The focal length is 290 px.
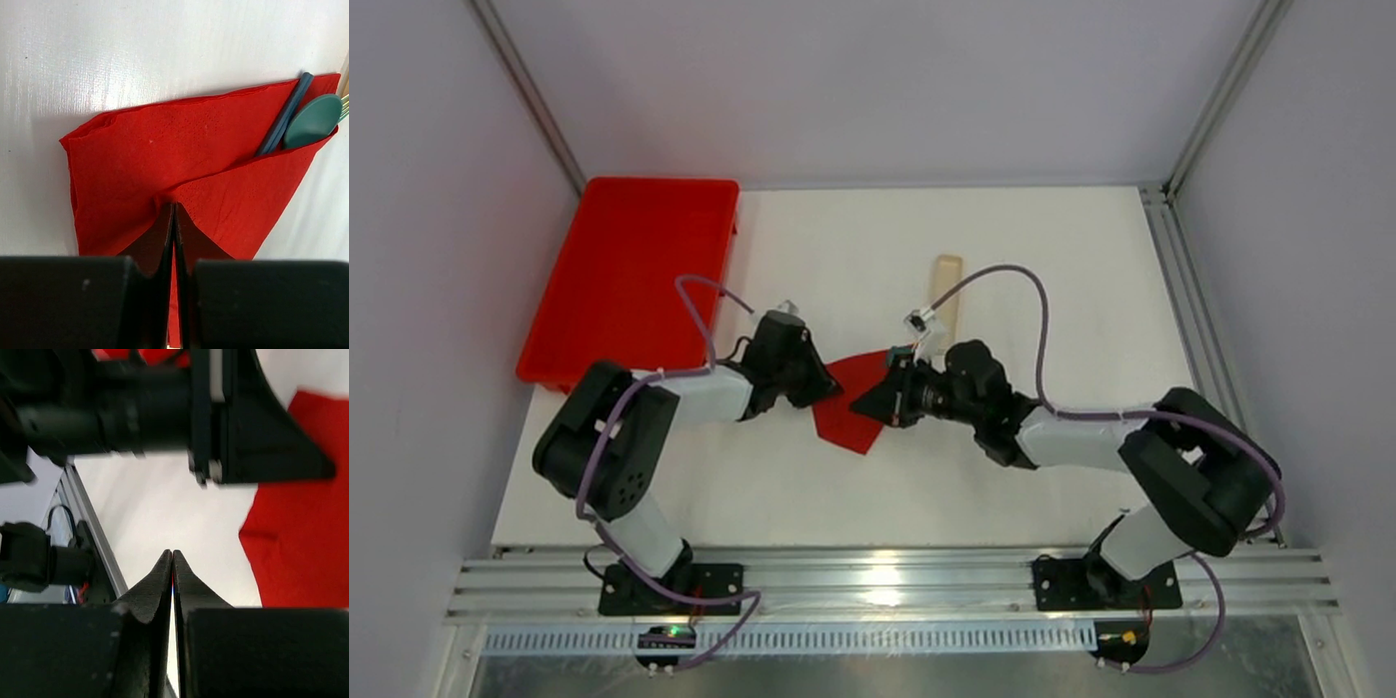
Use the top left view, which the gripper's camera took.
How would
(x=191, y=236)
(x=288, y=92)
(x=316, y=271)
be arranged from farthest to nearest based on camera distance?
(x=288, y=92) > (x=191, y=236) > (x=316, y=271)

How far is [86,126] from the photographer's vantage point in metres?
0.110

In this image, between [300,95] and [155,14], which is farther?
[300,95]

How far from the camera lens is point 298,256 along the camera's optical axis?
0.272 meters

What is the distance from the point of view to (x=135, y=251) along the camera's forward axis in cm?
8.6

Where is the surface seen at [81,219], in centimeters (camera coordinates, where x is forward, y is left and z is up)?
(12.1, 3.9, -1.9)

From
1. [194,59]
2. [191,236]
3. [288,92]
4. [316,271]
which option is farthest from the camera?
[288,92]

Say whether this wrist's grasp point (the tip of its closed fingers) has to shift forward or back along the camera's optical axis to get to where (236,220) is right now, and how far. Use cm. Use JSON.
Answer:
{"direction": "forward", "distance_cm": 3.6}

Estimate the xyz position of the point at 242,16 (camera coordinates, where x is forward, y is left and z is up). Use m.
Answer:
(0.136, -0.033, 0.076)

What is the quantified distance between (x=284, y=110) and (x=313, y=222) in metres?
0.139

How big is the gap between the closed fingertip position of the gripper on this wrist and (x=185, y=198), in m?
0.011

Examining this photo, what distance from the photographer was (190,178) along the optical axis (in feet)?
0.499

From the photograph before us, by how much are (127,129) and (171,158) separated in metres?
0.028

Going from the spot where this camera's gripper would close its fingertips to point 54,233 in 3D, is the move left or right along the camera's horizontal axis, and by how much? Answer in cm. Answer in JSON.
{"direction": "left", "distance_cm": 4.9}

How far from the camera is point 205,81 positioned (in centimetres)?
13.7

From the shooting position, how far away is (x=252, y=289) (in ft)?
0.106

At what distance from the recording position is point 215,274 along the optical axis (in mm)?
34

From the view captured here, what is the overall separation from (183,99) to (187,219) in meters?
0.055

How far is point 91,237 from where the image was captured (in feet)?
0.416

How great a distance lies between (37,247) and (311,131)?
17.5 cm

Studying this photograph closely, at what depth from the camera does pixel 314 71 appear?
184 millimetres

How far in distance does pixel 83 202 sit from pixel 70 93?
0.143 feet

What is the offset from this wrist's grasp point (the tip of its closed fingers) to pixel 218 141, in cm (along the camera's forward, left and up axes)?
(0.4, -2.5, 3.6)

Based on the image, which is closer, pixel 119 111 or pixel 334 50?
pixel 119 111

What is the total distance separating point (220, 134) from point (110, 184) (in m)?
0.064

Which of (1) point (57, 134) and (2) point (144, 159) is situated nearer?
(1) point (57, 134)

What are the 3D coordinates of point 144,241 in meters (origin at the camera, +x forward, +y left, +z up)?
(0.095, 0.010, -0.022)
